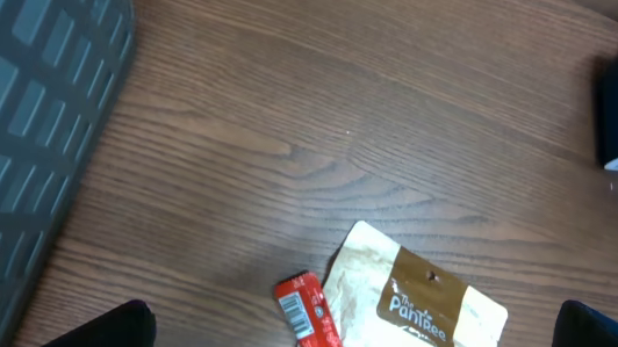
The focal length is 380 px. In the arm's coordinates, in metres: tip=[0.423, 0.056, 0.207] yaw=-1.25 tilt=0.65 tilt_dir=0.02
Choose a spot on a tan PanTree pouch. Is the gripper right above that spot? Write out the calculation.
Tan PanTree pouch: at (419, 325)
Spot straight below the gripper: (287, 271)
Error right in the picture ≈ 0.101 m
Error up in the picture ≈ -0.040 m
Picture right, in the arm's axes = (cos(yaw), sin(yaw)) = (cos(-1.25), sin(-1.25)) = (0.315, -0.949)
Picture up, in the arm's axes = (-sin(yaw), cos(yaw)) = (0.949, 0.315)
Move = error right × picture right + error up × picture up = 0.101 × (0.315, -0.949) + (-0.040) × (0.949, 0.315) = (-0.006, -0.108) m
New position = tip + move = (0.423, 0.056) + (-0.006, -0.108) = (0.417, -0.052) m
Length of the move = √((-0.006)² + (-0.108)²) = 0.108 m
Lined up (within 0.02 m)? 0.108 ≥ 0.02, so no
